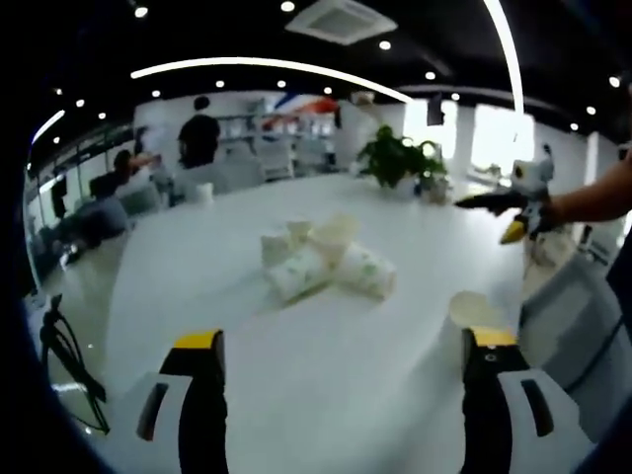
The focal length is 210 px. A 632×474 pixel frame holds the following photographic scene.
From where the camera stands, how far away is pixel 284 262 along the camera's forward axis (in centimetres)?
31.5

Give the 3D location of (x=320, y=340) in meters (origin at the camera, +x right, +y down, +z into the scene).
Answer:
(-0.022, 0.128, 0.256)

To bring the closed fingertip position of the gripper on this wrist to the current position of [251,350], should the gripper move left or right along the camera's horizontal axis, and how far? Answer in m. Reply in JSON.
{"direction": "left", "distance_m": 0.109}

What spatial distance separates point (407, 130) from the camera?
495.2cm

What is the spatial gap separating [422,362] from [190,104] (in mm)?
5340

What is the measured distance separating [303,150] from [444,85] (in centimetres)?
359.0

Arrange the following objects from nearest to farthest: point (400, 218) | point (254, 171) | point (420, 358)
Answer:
1. point (420, 358)
2. point (400, 218)
3. point (254, 171)

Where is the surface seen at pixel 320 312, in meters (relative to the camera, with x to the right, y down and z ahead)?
(-0.025, 0.104, 0.301)

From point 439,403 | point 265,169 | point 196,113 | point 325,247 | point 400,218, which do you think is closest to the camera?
point 439,403

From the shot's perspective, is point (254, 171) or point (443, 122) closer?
point (254, 171)

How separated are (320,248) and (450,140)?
17.855 ft

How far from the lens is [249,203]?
0.779 m

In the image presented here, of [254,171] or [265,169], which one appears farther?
[265,169]

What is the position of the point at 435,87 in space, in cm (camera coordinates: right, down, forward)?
(221.0, -348.2, 339.4)

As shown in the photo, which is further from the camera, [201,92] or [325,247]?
[201,92]

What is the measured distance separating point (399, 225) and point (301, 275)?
15.57 inches

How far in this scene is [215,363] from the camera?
0.070 metres

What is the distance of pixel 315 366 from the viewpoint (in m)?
0.218

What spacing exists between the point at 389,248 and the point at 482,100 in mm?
5510

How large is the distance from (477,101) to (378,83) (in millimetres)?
2513

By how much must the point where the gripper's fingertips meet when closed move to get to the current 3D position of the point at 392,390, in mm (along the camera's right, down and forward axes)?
(64, 115, 63)

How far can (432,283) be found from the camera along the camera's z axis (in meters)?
0.362

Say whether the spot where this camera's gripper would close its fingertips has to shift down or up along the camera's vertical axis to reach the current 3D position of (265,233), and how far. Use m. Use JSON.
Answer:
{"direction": "up", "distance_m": 0.066}

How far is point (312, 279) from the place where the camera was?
1.047 feet

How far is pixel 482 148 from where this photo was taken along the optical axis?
3.723 meters

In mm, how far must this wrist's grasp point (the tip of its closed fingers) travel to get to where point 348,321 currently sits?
175

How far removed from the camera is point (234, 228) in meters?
0.560
